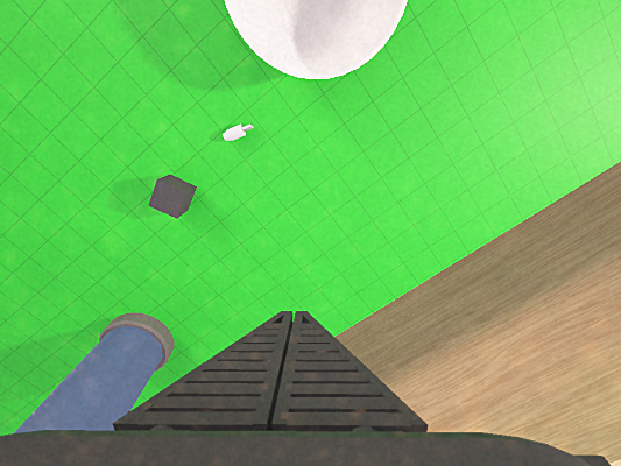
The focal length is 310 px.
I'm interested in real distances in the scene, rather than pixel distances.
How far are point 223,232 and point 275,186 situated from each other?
8.5 centimetres

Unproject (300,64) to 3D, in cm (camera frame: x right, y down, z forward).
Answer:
(-0.9, -15.2, 28.0)

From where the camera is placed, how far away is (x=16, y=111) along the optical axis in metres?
0.323

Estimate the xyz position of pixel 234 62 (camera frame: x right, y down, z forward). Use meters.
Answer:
(-0.073, -0.167, 0.304)

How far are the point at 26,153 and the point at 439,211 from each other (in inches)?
18.12

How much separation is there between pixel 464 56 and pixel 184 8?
269mm

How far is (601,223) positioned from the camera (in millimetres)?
559

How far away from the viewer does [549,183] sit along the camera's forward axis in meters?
0.343

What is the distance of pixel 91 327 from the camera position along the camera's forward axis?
42.0 centimetres

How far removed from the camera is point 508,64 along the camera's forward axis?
30.1 cm

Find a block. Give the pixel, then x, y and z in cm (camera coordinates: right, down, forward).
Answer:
[171, 196], at (-14.2, -3.8, 32.1)

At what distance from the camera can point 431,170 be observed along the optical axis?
33.9cm

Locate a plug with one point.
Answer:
[237,132]

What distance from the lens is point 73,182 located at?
349 millimetres

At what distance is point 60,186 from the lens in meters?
0.351

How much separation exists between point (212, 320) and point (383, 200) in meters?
0.273
